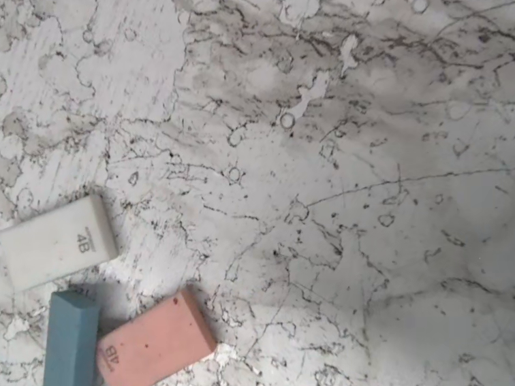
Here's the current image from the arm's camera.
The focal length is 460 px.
> Is the pink eraser @ [164, 340]'s width under 1cm? Answer yes or no.
No
> What is the depth value of the blue eraser @ [73, 312]?
About 17cm.
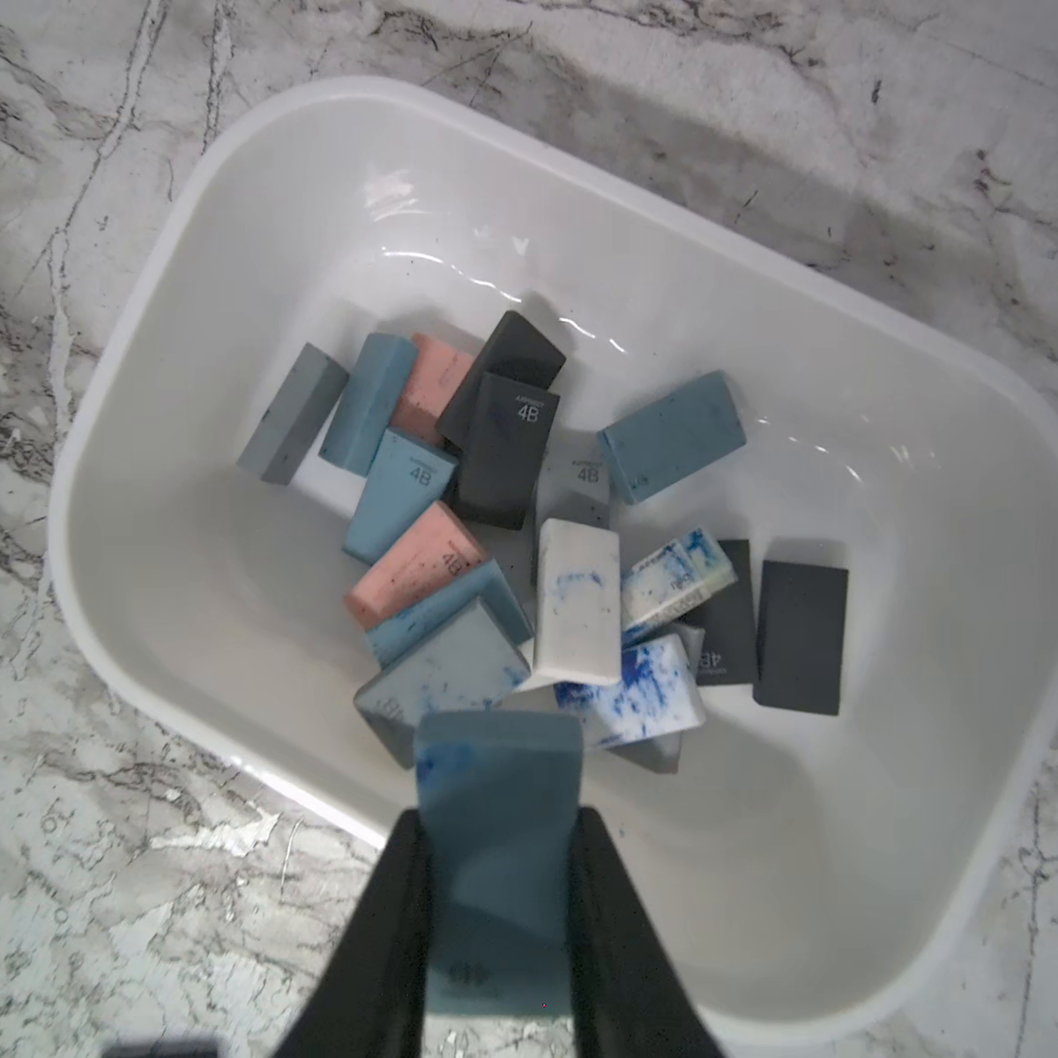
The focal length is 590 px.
> Is the blue eraser @ [682, 431]'s width under 5cm? Answer yes or no.
Yes
> What is the depth value of the blue eraser @ [682, 431]?
About 20cm.
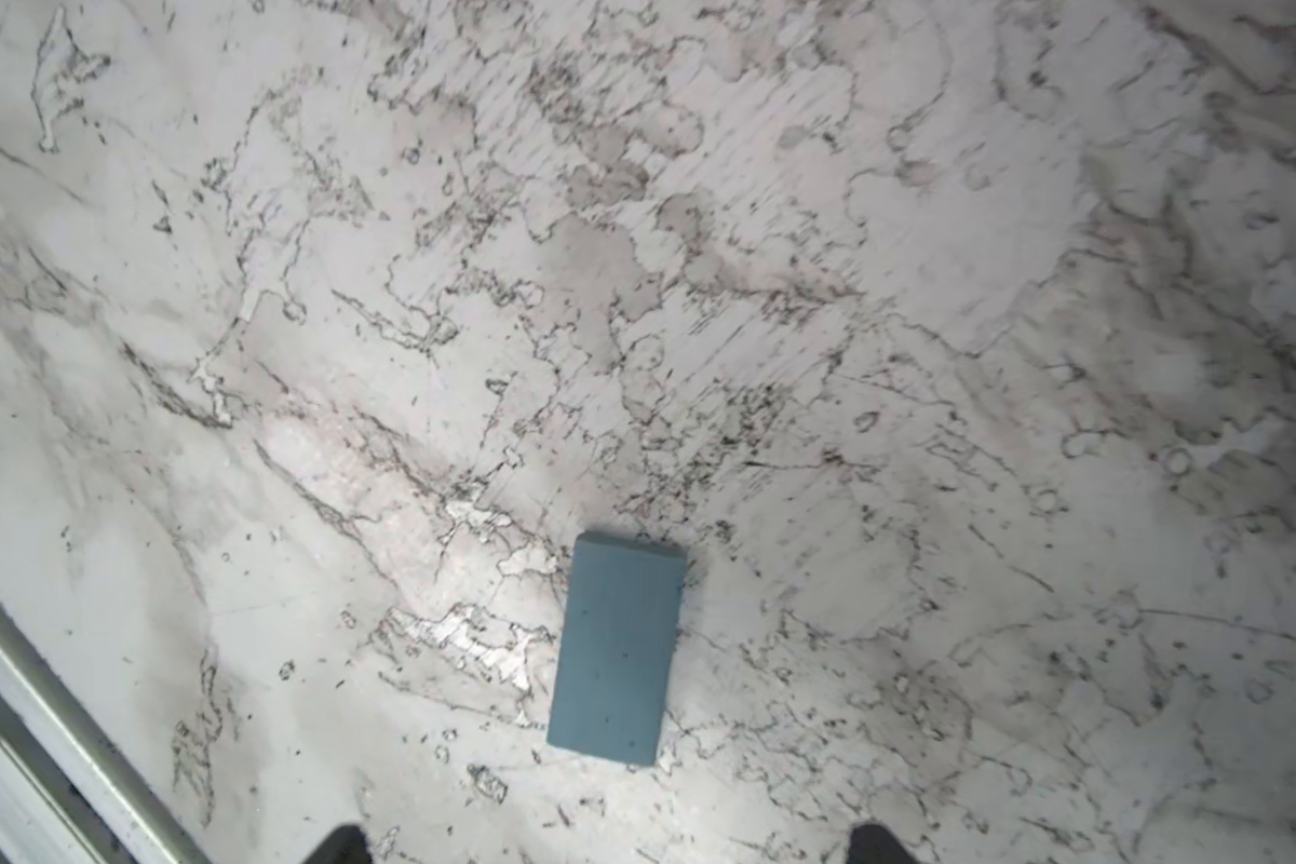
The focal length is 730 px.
> Is the blue-grey eraser's width under 4cm? Answer yes or no.
Yes
> What is the depth value of the blue-grey eraser?
About 16cm.
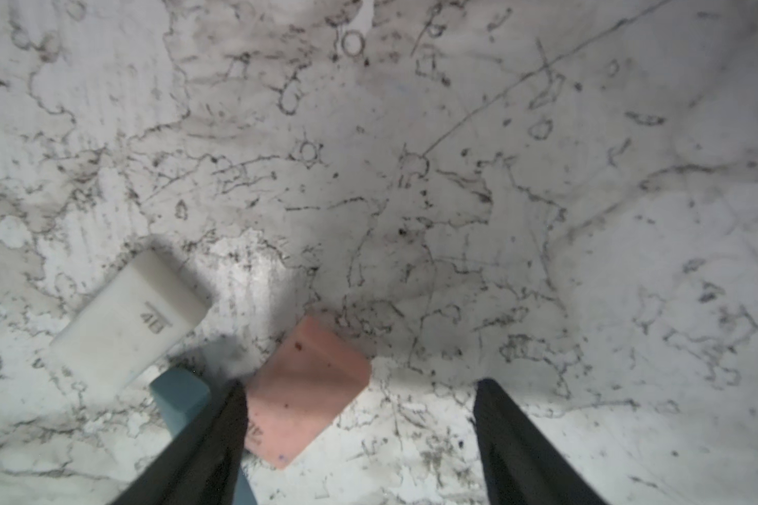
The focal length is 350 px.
> Is the white eraser @ [145, 312]'s width under 1cm? Answer yes or no.
No
> What is the depth value of the pink eraser @ [312, 376]?
About 10cm.
